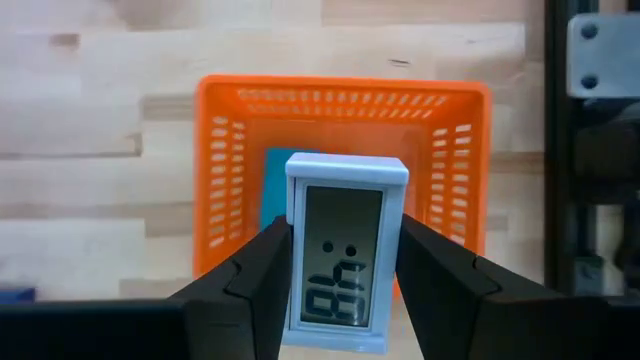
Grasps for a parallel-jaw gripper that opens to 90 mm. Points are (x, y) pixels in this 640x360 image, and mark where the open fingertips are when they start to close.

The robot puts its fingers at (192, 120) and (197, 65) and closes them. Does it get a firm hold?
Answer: No

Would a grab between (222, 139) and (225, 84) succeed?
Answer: No

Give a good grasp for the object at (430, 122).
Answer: [[341, 124], [343, 74]]

